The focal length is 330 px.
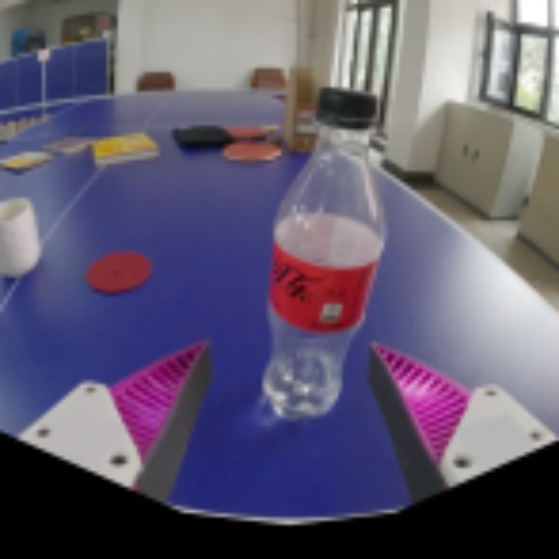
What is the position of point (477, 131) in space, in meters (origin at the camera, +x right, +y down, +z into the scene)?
(1.810, -1.275, 2.407)

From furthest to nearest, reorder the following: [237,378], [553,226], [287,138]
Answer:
[553,226] > [287,138] > [237,378]

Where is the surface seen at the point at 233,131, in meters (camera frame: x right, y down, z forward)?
(-0.164, -0.514, 1.076)

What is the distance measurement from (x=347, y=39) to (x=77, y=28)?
6730 millimetres

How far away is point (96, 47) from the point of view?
4.28 meters

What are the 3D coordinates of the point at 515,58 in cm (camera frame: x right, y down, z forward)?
(289.8, -251.7, 255.1)

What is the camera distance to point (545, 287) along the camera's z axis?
5.610ft

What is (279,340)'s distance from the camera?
21.5 centimetres

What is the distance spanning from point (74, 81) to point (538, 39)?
7494mm

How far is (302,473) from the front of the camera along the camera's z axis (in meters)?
0.22

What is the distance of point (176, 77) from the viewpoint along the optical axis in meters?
5.20

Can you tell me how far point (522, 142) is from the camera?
2.08m

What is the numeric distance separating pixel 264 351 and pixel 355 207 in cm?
20.4

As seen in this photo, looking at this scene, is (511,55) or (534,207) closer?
(534,207)

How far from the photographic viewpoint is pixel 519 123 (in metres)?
1.96

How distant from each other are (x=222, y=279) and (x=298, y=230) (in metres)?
0.26

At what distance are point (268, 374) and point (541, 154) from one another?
271.2cm

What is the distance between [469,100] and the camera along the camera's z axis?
9.416ft

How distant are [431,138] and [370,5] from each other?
2.95 meters

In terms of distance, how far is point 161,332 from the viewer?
330 millimetres

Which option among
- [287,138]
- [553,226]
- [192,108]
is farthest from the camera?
[553,226]

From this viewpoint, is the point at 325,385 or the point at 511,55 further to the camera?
the point at 511,55
